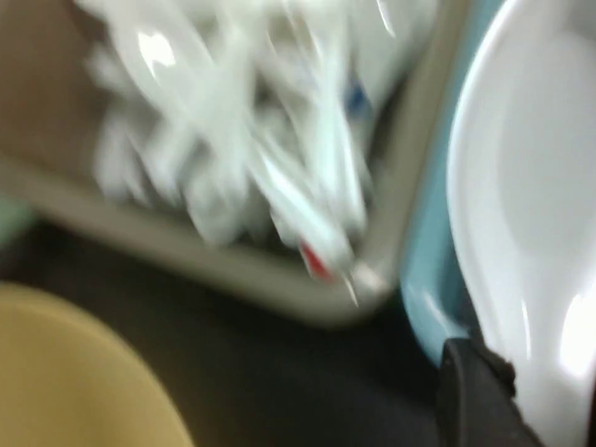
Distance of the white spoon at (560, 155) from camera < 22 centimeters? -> yes
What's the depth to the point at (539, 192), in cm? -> 12.1 centimeters
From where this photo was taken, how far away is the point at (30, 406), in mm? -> 297 millimeters
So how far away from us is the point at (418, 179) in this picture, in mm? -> 249 millimeters
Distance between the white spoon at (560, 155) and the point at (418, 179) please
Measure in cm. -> 12.9 centimeters
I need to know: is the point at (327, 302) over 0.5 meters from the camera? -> no
